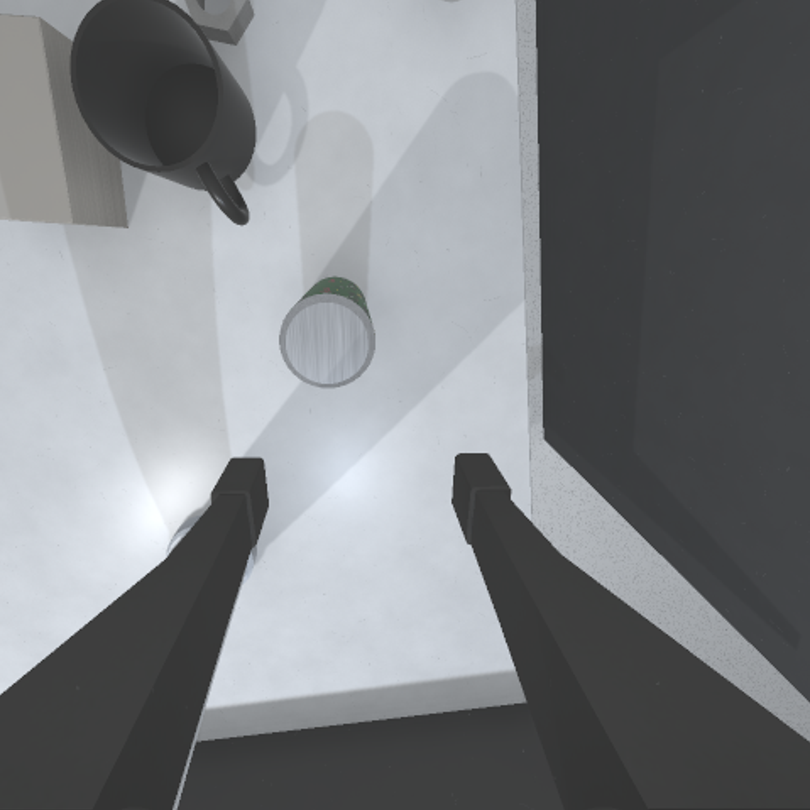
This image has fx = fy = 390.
- how much do we shift the wrist sideways to center the fingers on the box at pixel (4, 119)
(A) 21 cm left
(B) 21 cm right
- (A)
- Quick one: lateral offset from the jaws to the mug?
(A) 14 cm right
(B) 14 cm left
- (B)
- side-to-side offset of the spot at pixel (447, 323) from fingertips
(A) 8 cm right
(B) 8 cm left
- (A)
- how about the mug, up or down from the gripper axis in the gripper cam?
(A) up
(B) down
- (A)
- Determine whether the can is within 7 cm of the end-effector fingertips.
(A) Yes
(B) No
- (B)
- Side of the spot at pixel (403, 369) with respect to the end effector: left or right?
(A) left
(B) right
- (B)
- How far vertically does the box sit from the gripper's forward line, in the gripper's own frame?
(A) 13 cm up
(B) 13 cm down
- (A)
- Determine if the end effector, advanced 30 cm along its pointing direction, would still be short of the spot at pixel (447, 323).
(A) No
(B) Yes
- (A)
